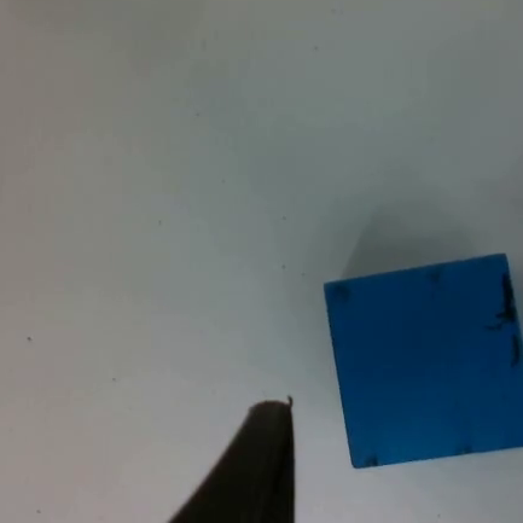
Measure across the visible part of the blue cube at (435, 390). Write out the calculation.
Real span ≈ 4.9 cm
Opposite edges: (415, 268), (446, 456)
Span in pixels = √((446 - 415)² + (456 - 268)²) = 191 px
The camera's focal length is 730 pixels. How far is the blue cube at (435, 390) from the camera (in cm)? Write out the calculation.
Distance = focal length · real span / span in pixels = 730 · 4.9 / 191 = 18.7 cm
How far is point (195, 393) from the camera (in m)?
0.248
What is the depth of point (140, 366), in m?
0.250
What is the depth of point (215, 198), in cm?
25.1
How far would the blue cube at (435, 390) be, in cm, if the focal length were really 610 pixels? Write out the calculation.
Distance = focal length · real span / span in pixels = 610 · 4.9 / 191 = 15.6 cm
